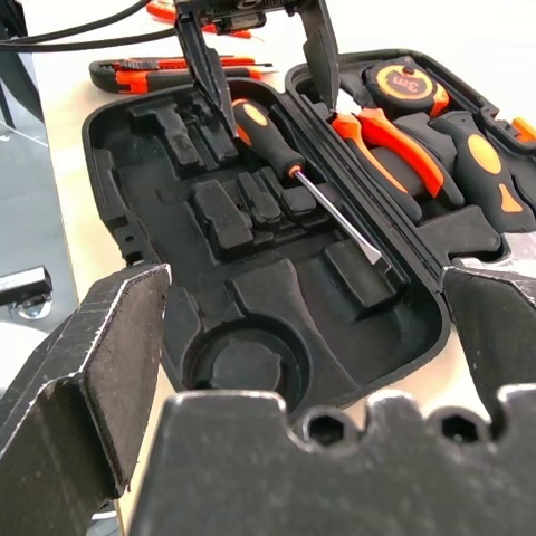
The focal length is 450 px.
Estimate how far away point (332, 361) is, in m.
0.20
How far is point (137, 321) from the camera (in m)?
0.08
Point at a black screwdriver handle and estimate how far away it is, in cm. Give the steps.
Location: (485, 181)
Opposite edges: (461, 188), (504, 164)
Apparent size = √((504 - 461)² + (188 - 164)²) = 49 px
Actual size ≈ 3.3 cm
Distance = focal length · actual size / apparent size = 450 · 3.3 / 49 = 30.3 cm
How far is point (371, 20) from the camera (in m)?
0.46
